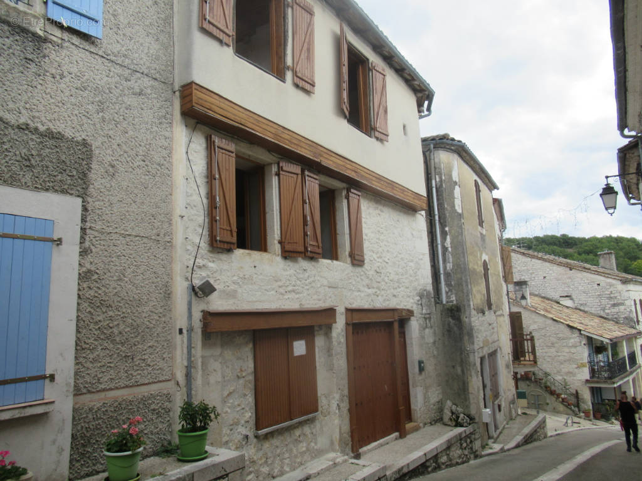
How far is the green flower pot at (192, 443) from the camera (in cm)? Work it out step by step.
Edge pixels: (192, 432), (192, 461)
Real size ≈ 26.8 cm
Apparent size = 461 − 432 = 29 px
Focal length ≈ 480 px
Depth = focal length × real size / apparent size = 480 × 26.8 / 29 = 443.6 cm
